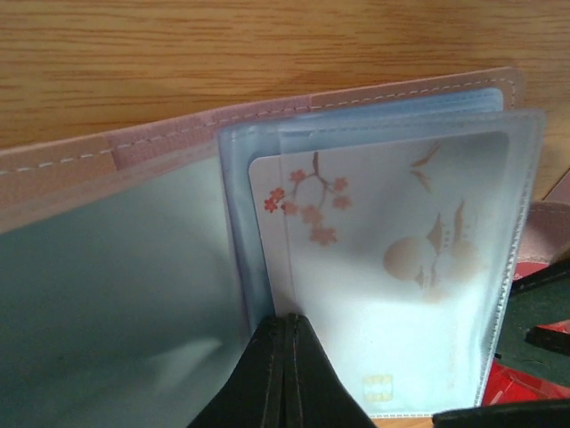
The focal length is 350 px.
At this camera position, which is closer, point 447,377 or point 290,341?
point 290,341

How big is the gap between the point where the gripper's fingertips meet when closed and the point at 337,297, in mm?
19

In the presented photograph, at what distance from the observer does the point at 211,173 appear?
7.6 cm

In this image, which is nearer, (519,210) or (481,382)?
(519,210)

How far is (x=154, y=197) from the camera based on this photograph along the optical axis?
0.07 meters

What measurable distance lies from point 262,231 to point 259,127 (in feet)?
0.08

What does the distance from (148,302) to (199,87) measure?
1.97 inches

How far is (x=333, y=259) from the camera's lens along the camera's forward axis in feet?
0.27

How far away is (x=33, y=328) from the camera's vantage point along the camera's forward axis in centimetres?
7.6

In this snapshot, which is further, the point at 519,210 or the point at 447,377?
the point at 447,377

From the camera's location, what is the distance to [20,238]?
0.07 meters

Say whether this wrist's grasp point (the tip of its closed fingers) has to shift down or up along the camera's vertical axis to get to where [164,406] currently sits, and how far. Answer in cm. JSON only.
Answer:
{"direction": "down", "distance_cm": 1.9}

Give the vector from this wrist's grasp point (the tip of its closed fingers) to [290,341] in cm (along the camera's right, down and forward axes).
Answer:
(0.1, -0.5, -1.8)

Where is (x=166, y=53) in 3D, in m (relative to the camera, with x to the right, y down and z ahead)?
(-0.023, -0.031, 0.068)

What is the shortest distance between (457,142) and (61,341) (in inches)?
3.86

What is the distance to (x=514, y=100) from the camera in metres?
0.09

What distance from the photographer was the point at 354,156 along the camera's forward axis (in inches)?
2.89

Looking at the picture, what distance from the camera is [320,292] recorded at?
3.45 inches

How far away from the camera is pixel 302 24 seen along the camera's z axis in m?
0.07

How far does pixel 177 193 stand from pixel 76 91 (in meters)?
0.03

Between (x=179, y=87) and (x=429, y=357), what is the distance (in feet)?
0.31

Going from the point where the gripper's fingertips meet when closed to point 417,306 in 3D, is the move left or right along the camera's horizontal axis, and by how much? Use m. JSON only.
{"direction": "right", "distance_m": 0.034}

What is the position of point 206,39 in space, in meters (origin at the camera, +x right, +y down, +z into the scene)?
(-0.015, -0.034, 0.069)

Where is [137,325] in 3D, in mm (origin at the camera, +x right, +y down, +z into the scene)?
(-35, 27, 83)

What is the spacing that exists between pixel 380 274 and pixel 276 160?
0.126 feet
